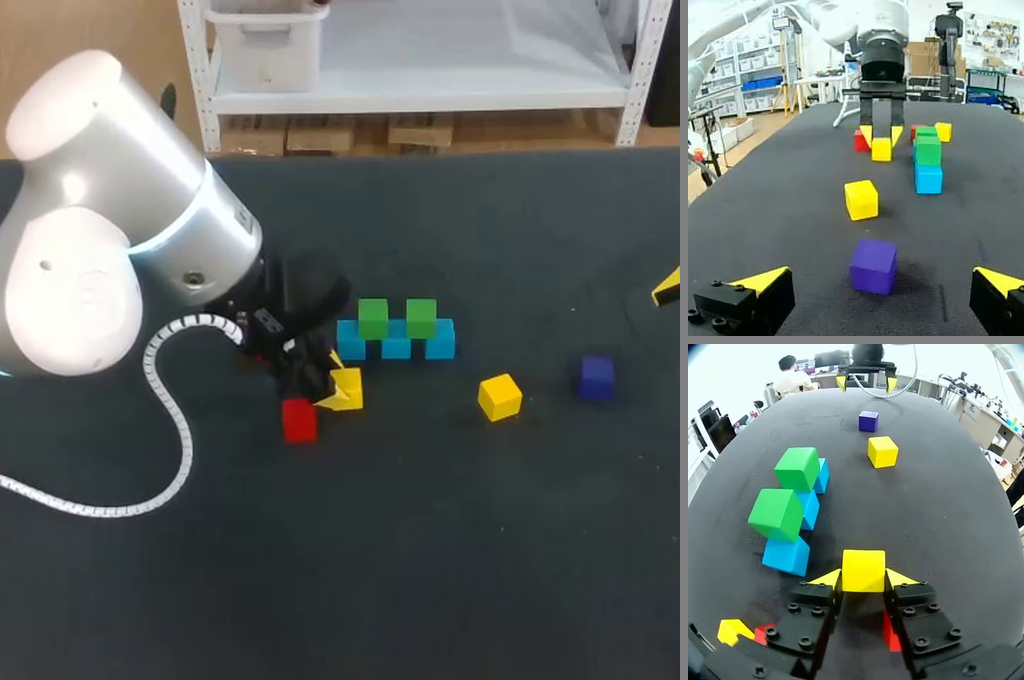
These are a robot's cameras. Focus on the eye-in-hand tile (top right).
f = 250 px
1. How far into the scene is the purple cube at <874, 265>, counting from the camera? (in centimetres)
The purple cube at <874, 265> sits about 16.5 cm away.
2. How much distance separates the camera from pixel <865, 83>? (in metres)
0.404 m.
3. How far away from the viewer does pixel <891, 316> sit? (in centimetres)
About 15.4 cm.
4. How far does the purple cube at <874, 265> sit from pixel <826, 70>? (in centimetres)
approx 296.0 cm
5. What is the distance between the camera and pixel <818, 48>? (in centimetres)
It's about 430.5 cm away.
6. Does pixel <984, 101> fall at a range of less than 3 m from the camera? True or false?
False.
